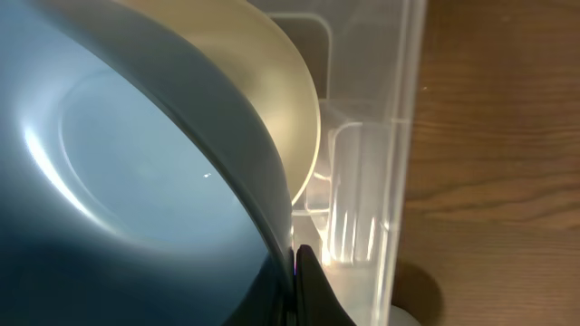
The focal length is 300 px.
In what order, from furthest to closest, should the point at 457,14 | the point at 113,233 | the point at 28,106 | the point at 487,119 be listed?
the point at 487,119
the point at 457,14
the point at 113,233
the point at 28,106

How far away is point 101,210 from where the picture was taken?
5.10 inches

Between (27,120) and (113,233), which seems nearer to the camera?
(27,120)

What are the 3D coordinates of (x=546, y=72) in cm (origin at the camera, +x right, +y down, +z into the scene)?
(22.3, -7.7, 25.1)

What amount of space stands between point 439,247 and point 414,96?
15.3cm

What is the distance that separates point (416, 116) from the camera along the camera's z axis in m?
0.259

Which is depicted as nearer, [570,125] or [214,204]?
[214,204]

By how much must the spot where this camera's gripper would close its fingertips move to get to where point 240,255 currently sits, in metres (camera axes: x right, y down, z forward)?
(-0.020, 0.006, 0.033)

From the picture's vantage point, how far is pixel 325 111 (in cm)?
25.8

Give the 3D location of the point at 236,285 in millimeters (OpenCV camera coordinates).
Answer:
(-22, 53, 126)

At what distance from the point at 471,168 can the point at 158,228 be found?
0.885ft

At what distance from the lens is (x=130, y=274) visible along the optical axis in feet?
0.435

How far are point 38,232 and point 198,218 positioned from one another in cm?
6.8

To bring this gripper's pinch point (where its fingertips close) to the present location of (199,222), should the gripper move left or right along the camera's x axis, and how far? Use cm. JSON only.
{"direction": "left", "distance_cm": 3.8}

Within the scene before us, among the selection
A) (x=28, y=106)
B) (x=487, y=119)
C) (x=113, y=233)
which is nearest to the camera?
(x=28, y=106)

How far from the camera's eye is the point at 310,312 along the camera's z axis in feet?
0.183

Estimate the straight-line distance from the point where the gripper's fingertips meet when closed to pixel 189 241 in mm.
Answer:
58

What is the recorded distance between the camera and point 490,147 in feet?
0.874

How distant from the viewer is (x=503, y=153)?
0.880 ft

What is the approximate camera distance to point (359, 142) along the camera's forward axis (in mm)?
264

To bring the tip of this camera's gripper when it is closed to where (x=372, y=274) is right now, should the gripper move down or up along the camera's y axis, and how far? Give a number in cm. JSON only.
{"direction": "down", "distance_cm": 8.0}

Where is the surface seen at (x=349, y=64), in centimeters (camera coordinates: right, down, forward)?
(5.2, -8.2, 24.8)

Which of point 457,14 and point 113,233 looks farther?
point 457,14

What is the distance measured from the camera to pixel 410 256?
0.294 meters

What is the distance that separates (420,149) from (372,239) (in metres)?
0.098

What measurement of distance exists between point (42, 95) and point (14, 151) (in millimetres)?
29

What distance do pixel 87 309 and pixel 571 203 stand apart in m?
0.393
